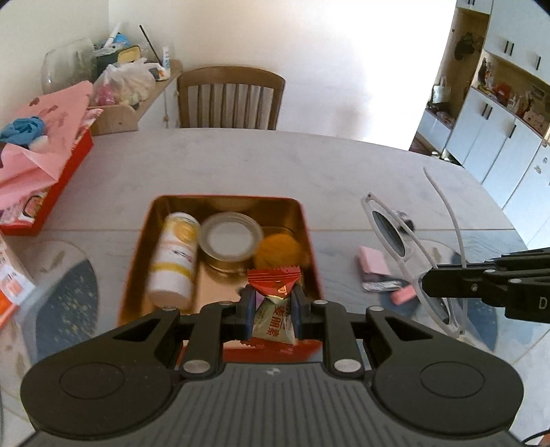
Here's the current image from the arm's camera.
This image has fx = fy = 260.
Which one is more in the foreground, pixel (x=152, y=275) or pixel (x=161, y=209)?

Pixel (x=152, y=275)

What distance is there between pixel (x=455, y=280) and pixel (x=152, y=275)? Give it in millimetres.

253 millimetres

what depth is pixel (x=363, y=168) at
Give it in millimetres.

507 millimetres

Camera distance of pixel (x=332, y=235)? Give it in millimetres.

367 millimetres

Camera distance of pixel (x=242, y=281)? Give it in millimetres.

296 millimetres

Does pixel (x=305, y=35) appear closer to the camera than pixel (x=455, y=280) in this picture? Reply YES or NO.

NO

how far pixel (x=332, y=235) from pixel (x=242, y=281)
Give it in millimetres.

151 millimetres

